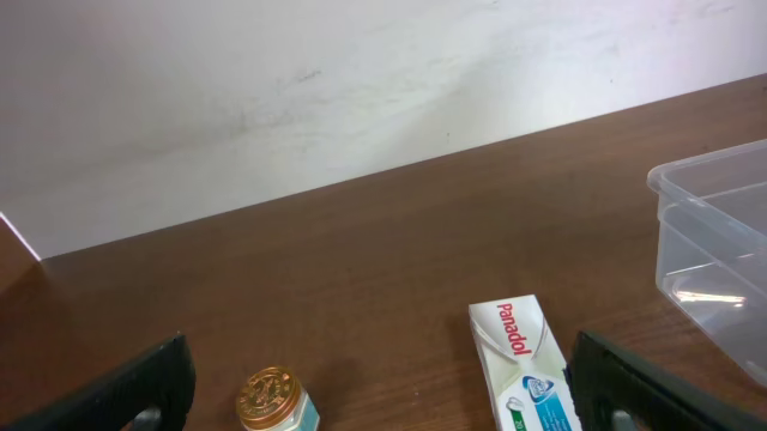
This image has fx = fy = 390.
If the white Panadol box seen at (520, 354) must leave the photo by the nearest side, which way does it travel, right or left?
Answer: right
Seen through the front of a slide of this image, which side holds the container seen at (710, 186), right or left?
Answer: right
